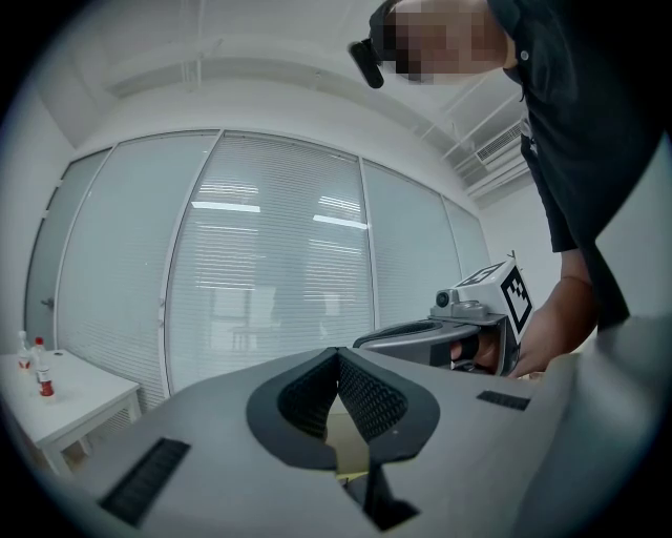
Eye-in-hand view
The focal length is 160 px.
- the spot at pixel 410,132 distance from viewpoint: 175.9 centimetres.
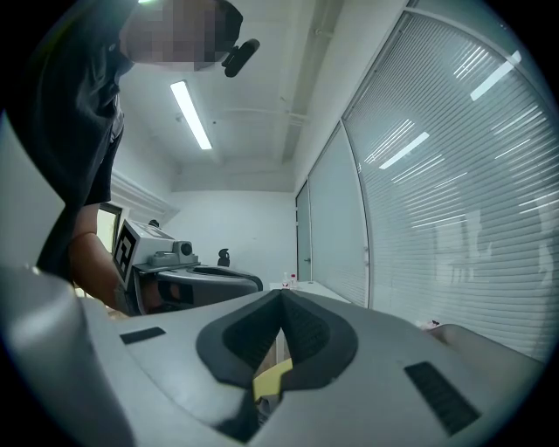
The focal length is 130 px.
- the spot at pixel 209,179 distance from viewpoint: 288.4 centimetres.
